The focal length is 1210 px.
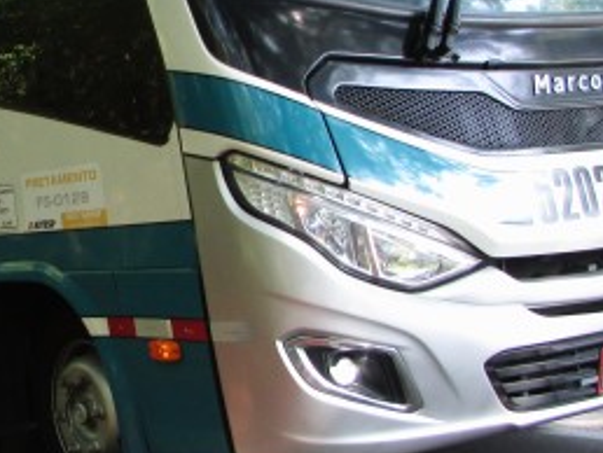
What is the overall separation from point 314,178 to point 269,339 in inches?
18.9

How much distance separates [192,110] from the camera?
141 inches

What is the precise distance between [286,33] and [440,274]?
32.9 inches

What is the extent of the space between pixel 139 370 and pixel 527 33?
5.48 feet

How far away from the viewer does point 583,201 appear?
383cm

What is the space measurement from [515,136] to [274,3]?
0.84 metres

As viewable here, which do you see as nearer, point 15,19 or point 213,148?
point 213,148

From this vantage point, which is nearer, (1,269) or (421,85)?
(421,85)

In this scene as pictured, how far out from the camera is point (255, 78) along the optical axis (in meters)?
3.52

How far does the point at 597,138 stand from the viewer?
3.96 meters

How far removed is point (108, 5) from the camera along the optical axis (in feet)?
12.8

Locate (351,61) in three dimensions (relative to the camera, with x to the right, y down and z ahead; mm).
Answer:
(151, -496, 3651)

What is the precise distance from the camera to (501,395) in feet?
12.3

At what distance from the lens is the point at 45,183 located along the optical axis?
165 inches

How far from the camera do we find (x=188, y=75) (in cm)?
359

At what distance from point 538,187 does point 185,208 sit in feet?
3.48

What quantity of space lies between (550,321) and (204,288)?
1.03 m

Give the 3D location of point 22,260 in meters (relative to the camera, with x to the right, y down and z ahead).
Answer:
(-1.02, 0.13, 4.38)

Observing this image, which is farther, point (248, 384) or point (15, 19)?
point (15, 19)

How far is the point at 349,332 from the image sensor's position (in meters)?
3.52

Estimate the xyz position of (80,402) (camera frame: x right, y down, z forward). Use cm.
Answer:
(-82, 65, 448)
